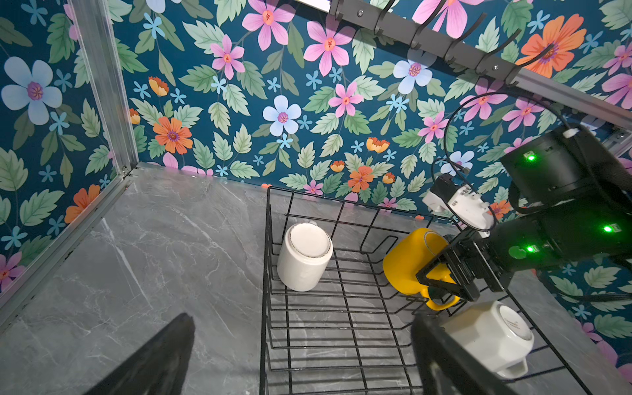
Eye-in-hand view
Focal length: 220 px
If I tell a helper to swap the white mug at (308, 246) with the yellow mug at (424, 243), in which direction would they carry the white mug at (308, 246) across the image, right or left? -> Right
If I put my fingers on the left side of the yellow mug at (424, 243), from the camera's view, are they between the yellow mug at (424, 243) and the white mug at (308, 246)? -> Yes
